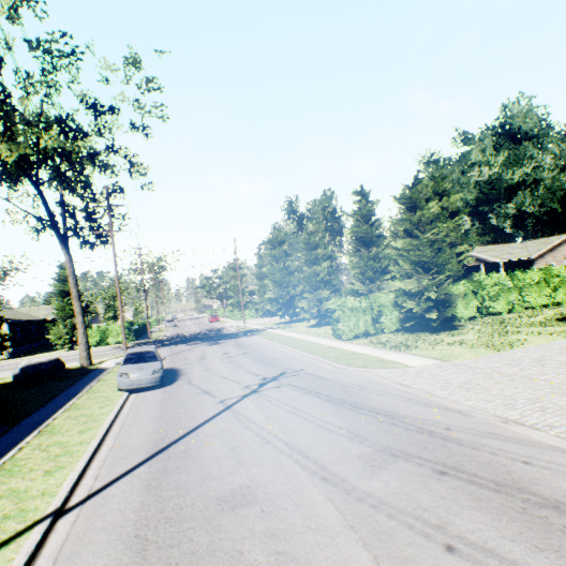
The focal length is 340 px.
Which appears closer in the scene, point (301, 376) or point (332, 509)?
point (332, 509)

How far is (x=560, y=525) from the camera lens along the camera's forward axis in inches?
168

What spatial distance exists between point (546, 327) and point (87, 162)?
28577 millimetres

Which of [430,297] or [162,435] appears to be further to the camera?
[430,297]

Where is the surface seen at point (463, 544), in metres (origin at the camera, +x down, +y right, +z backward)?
(3.25, 2.25, -4.16)

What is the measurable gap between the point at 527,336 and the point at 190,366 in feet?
58.6

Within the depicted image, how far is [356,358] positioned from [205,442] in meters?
9.21

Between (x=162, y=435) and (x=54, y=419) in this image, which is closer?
(x=162, y=435)

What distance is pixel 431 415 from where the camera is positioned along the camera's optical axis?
27.3 ft

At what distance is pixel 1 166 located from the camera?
25681 mm

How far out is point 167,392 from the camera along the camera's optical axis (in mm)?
13990

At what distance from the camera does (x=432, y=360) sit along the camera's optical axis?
1368 cm

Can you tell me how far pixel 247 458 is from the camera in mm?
7204

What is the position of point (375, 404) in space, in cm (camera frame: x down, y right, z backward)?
(345, 261, -954)

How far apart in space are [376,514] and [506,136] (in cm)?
8556

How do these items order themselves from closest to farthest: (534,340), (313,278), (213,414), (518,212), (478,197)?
(213,414) → (534,340) → (313,278) → (518,212) → (478,197)

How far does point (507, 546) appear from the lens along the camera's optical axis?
4.04m

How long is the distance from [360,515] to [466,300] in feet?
76.8

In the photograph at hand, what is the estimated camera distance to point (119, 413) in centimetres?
1187

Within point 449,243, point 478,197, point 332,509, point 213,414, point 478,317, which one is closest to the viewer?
point 332,509

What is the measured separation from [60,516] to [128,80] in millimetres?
25782

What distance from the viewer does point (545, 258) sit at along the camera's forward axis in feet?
133

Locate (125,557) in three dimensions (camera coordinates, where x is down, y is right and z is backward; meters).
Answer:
(3.84, -2.19, -4.62)
